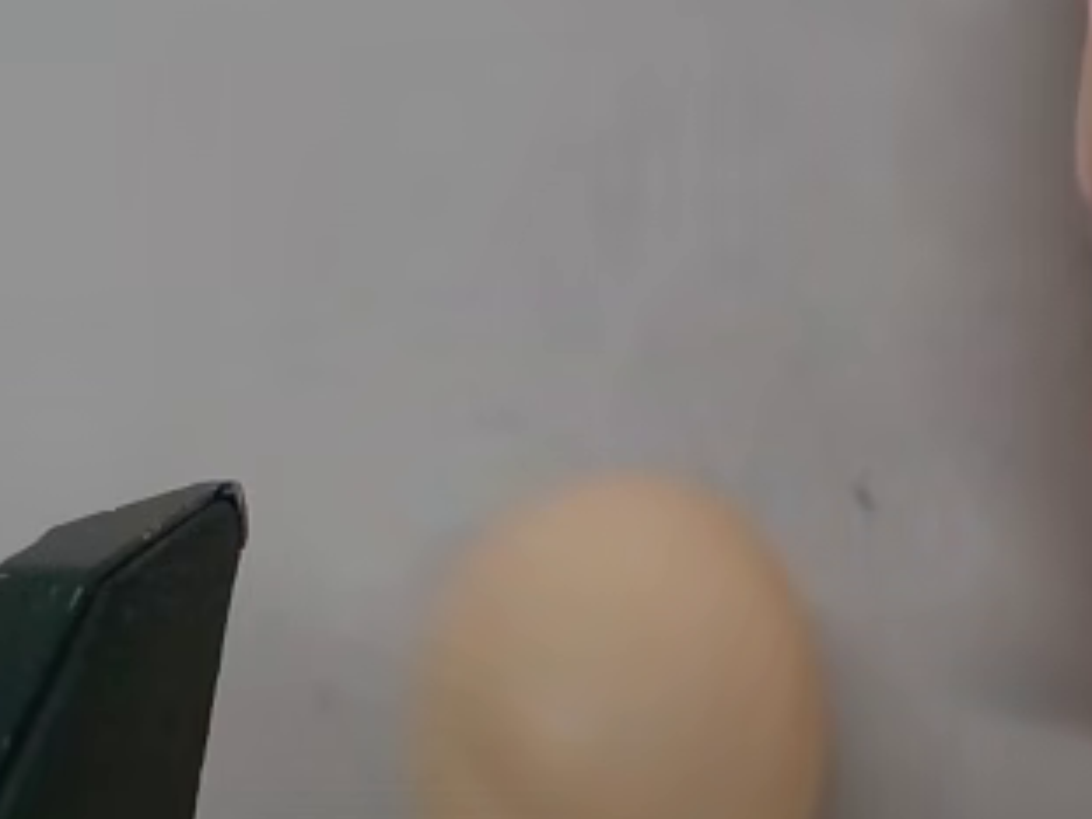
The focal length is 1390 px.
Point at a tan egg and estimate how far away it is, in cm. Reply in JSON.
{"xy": [621, 733], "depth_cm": 11.2}
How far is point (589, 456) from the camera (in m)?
0.157
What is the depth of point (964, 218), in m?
0.174
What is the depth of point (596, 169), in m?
0.179
